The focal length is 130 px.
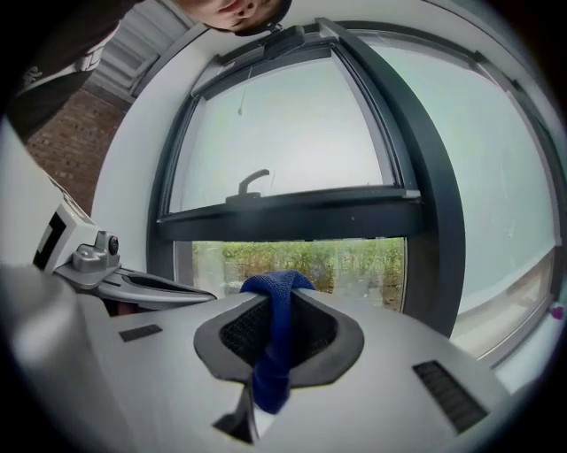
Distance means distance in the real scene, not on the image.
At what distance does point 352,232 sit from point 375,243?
12.5 centimetres

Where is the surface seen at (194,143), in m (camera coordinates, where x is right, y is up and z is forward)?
(-0.450, 0.395, 0.549)

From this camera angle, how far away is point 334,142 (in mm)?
329

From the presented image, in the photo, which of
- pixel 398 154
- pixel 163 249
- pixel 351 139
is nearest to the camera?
pixel 398 154

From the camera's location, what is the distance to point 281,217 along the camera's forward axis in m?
0.30

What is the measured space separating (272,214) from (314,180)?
13.7cm

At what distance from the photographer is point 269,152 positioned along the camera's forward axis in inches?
15.26

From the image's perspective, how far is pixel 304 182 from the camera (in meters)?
0.34

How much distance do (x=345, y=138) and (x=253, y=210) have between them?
1.053 feet

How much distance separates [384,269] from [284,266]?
0.912ft

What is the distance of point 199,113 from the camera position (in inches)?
22.80

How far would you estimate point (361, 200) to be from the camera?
0.25 metres

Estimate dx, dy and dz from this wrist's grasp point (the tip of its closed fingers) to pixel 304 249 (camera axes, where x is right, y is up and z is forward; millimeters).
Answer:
(66, -25, 262)

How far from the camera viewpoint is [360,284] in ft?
1.02

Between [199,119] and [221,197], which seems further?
[199,119]

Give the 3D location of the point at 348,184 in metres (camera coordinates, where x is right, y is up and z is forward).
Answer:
(0.158, 0.090, 0.299)

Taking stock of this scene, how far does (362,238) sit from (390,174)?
162mm

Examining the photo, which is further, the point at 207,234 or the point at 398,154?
the point at 207,234

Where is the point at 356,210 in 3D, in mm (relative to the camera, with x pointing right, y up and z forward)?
(150, 23, 253)

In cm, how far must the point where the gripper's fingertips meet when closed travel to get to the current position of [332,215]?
20.3

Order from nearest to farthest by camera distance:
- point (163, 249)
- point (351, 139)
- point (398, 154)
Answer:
1. point (398, 154)
2. point (351, 139)
3. point (163, 249)

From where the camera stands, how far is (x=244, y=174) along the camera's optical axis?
0.40 meters

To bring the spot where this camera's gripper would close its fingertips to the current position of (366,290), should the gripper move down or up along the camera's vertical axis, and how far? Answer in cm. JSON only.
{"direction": "down", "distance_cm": 13.4}

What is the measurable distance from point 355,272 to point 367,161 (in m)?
0.29

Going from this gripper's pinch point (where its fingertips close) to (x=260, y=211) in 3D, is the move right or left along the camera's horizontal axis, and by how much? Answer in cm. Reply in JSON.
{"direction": "left", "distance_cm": 4.7}

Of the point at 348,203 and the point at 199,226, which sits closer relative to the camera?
the point at 348,203

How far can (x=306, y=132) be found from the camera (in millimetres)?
362
